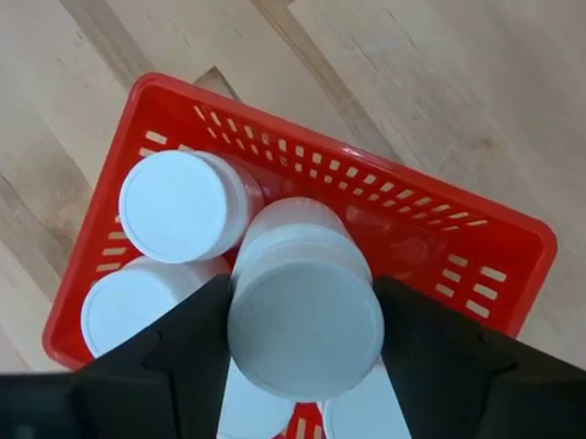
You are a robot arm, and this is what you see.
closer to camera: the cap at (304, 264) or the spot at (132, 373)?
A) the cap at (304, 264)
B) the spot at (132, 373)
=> B)
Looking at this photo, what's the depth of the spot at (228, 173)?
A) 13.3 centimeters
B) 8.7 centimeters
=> A)
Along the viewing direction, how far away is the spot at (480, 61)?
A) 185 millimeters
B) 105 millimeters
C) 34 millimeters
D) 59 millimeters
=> A)
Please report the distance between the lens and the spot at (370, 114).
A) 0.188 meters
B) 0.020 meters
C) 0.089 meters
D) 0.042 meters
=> A)
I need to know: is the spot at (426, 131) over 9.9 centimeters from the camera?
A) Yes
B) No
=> A)
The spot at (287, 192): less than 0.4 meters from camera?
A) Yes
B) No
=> A)
